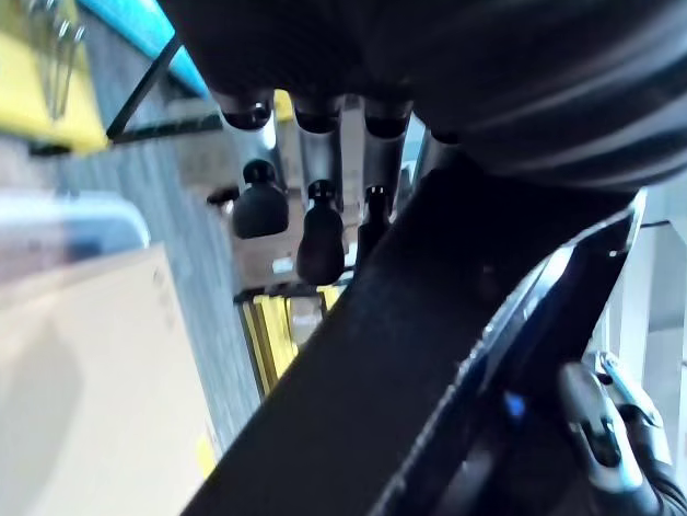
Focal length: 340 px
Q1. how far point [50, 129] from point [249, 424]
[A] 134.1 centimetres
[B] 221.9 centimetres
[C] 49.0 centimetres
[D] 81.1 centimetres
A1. D

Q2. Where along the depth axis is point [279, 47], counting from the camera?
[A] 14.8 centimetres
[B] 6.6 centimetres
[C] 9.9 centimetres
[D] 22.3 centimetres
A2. B

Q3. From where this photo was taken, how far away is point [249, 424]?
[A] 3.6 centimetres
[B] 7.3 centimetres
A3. B

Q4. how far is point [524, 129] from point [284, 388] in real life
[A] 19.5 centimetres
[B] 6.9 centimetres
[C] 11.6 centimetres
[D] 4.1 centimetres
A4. B

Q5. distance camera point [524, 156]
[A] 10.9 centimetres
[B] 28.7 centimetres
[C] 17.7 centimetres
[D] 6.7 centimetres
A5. D

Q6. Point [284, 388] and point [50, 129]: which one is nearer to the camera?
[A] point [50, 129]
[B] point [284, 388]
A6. B

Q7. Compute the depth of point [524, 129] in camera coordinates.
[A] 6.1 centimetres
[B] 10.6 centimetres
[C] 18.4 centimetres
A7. A

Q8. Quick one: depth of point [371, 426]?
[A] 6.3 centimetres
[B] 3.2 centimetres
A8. A

